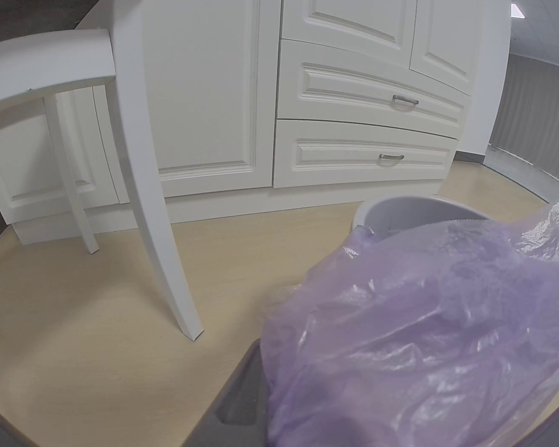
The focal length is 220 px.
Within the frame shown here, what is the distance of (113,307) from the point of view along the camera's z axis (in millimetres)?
324

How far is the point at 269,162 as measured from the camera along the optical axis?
1.797ft

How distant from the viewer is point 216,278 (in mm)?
418

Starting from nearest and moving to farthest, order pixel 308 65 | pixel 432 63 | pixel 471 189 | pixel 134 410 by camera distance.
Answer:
pixel 134 410 < pixel 308 65 < pixel 432 63 < pixel 471 189

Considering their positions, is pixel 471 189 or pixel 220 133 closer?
pixel 220 133

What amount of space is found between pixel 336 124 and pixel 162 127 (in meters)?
0.426

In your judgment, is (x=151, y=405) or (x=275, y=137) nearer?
(x=151, y=405)

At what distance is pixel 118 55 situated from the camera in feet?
0.356

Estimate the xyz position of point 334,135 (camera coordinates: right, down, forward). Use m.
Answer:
(0.148, -0.236, 0.560)

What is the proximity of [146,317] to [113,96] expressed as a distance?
0.340m

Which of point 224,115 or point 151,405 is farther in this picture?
point 224,115

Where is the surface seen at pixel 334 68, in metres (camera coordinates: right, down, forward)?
(0.133, -0.374, 0.456)

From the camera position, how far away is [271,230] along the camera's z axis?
22.36 inches

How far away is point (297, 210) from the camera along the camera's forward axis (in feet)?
2.160

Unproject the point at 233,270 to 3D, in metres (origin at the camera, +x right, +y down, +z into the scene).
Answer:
(-0.094, 0.097, 0.439)

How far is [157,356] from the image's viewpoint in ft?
0.878

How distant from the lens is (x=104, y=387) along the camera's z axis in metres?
0.209

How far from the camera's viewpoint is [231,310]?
357 millimetres

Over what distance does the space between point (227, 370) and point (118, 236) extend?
0.457 metres

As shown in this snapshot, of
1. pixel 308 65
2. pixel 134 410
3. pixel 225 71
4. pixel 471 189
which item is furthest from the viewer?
pixel 471 189

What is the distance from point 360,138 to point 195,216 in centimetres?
51.3

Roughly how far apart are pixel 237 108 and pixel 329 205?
40.7 centimetres

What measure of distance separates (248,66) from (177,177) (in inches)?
11.77
